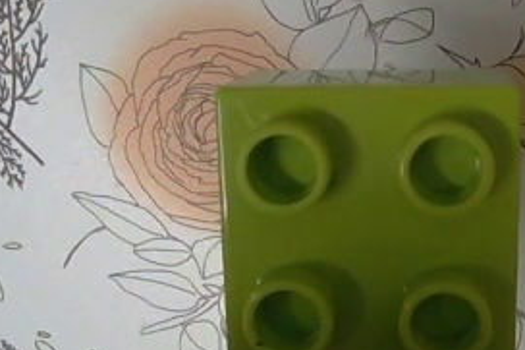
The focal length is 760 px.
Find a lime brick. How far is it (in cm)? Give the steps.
Position in the image: (369, 248)
Opposite edges: (226, 339), (514, 339)
Size in pixels = 514 - 226 = 288 px
Real size ≈ 3.1 cm
Depth = focal length * real size / size in pixels = 760 * 3.1 / 288 = 8.2 cm
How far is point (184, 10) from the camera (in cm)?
13.7
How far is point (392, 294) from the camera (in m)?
0.080
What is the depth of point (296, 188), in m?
0.080
